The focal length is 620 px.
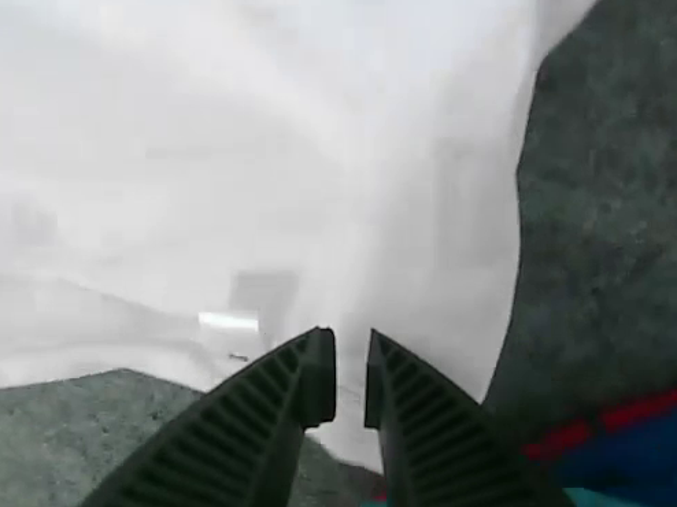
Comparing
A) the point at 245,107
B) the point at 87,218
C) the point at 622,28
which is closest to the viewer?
the point at 622,28

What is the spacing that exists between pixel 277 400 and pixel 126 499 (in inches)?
1.22

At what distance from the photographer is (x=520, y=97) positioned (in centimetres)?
12.7

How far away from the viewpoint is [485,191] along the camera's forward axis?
139 mm

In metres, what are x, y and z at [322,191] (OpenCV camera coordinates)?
(-0.004, -0.015, 0.145)

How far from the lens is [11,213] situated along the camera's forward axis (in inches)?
6.36

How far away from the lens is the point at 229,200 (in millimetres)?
151

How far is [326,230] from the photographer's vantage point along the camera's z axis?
148 millimetres

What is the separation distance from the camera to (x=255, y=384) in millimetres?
112

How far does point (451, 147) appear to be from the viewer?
5.27 inches

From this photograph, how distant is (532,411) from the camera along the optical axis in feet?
0.556

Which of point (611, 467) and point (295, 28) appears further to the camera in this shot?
point (611, 467)

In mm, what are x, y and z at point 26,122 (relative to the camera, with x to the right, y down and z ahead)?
(-72, -30, 148)

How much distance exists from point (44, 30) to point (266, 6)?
0.049 m

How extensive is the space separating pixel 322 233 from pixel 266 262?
1.8 cm

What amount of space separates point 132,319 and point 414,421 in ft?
0.328

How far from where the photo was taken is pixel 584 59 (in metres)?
0.121

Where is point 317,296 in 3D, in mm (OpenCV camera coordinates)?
(-5, 11, 153)

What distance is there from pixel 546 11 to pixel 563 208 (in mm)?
43

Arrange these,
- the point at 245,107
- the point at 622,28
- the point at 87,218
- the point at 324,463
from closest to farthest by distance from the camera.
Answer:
the point at 622,28 → the point at 245,107 → the point at 87,218 → the point at 324,463

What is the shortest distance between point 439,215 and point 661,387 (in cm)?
7.6

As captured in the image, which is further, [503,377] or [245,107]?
[503,377]

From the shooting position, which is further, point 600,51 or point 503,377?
point 503,377
